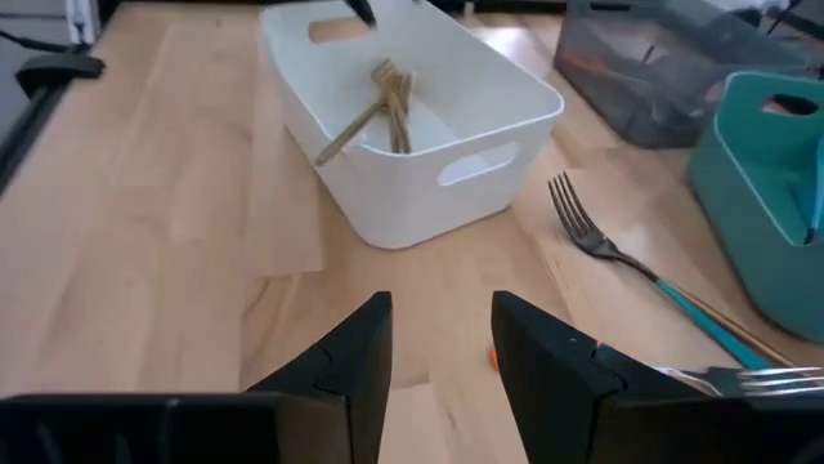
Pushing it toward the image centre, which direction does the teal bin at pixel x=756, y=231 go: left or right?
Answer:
Left
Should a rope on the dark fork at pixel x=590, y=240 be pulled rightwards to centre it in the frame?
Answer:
No
